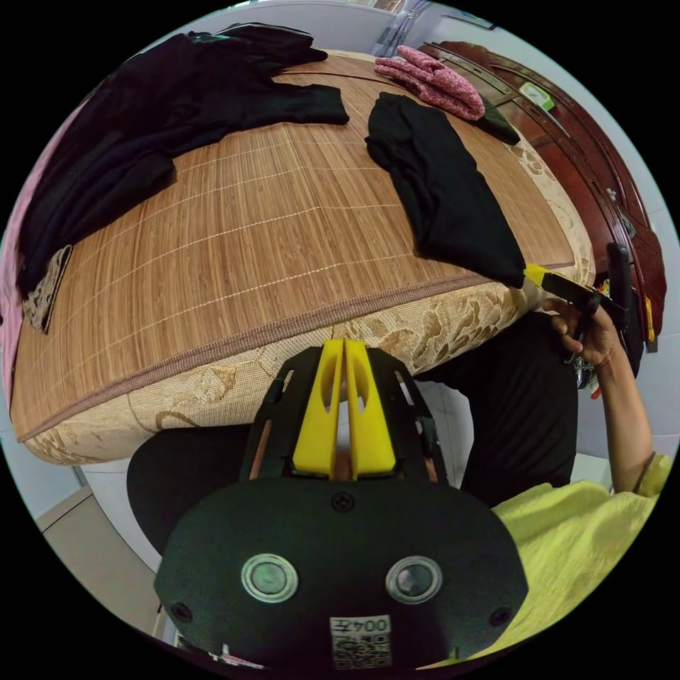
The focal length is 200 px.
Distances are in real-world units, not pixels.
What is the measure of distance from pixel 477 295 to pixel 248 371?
31.5 cm

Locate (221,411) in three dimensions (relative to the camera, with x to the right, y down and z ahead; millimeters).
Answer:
(-125, 68, 179)

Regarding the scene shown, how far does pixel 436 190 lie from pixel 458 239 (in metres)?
0.084

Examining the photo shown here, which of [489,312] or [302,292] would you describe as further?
[489,312]

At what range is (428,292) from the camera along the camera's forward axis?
0.225 meters

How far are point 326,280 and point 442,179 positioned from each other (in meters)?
0.261

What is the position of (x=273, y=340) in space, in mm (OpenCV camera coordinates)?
(-65, -6, 183)

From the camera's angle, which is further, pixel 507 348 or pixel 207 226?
pixel 507 348

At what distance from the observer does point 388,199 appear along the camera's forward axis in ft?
0.749

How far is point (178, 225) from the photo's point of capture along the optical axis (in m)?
0.167

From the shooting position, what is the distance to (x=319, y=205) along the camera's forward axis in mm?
205

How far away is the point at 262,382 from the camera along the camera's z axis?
0.599ft

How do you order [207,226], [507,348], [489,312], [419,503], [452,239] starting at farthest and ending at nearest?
[507,348] > [489,312] > [452,239] > [207,226] > [419,503]

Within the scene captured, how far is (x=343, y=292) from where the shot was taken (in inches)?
7.91

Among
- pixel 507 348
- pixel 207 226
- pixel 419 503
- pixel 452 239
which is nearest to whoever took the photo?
pixel 419 503

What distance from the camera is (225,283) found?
6.99 inches

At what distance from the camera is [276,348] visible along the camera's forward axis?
0.610 ft

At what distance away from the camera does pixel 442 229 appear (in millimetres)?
208

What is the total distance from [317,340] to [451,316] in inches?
6.98

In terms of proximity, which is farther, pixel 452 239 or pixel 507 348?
pixel 507 348

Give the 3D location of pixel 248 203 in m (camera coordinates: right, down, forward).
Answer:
(-0.112, -0.172, 0.190)

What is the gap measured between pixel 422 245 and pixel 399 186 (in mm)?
108
